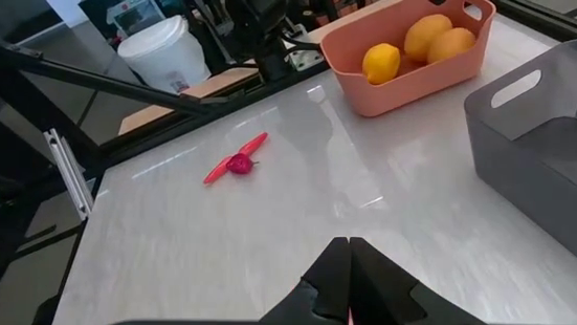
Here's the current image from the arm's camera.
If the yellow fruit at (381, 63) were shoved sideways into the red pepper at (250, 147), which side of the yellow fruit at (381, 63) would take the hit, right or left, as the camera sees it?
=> Left.
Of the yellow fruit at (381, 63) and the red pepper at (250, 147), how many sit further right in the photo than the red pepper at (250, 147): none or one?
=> One.
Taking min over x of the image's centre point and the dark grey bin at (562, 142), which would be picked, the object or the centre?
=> The centre.
